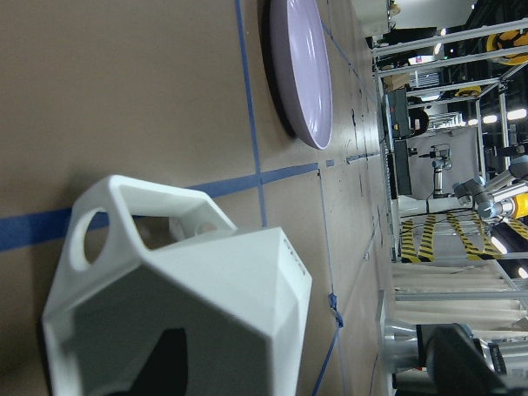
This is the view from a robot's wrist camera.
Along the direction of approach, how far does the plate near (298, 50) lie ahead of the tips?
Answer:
Around 34.8 centimeters forward.
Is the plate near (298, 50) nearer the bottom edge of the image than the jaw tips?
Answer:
No.
